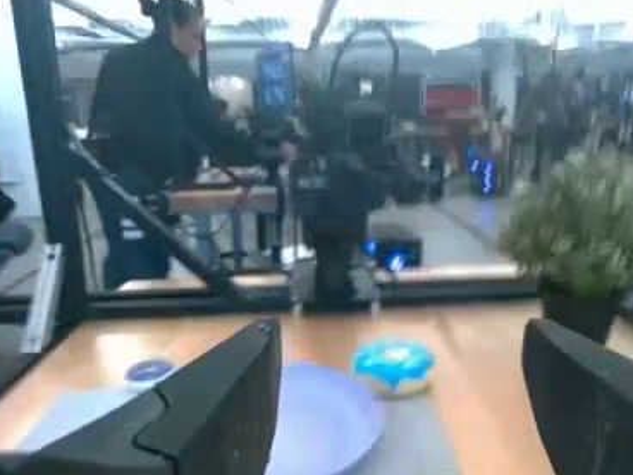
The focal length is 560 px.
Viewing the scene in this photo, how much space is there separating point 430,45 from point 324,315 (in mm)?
4080

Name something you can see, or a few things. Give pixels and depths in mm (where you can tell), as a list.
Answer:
- blue donut (394, 367): 540 mm
- person (165, 93)

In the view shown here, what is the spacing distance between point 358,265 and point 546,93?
4.162 meters

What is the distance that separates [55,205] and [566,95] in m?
4.417

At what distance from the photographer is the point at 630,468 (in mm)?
72

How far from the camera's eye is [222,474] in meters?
0.078

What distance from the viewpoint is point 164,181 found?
2005 mm

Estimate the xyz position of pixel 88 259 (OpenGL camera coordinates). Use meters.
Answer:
(-0.314, -0.031, -0.788)

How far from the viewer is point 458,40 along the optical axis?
14.451ft

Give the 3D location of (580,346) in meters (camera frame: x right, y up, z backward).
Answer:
(0.045, -0.019, -0.092)

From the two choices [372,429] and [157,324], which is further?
[157,324]

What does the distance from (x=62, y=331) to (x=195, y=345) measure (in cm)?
19.1

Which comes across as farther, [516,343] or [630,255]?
[516,343]

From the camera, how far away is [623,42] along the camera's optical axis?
4139 millimetres

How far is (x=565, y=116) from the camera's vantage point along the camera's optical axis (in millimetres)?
4386

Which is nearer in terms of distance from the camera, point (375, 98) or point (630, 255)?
point (630, 255)

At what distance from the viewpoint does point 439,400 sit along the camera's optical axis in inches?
21.00

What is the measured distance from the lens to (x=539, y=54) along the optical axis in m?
4.320
